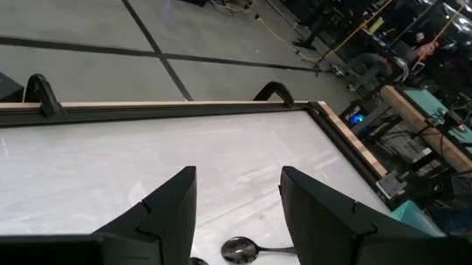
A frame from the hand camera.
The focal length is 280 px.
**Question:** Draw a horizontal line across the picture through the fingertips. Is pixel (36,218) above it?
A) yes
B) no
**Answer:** B

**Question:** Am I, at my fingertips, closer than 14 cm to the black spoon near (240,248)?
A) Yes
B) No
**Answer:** B

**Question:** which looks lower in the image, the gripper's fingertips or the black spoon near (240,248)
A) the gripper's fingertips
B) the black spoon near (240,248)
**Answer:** B

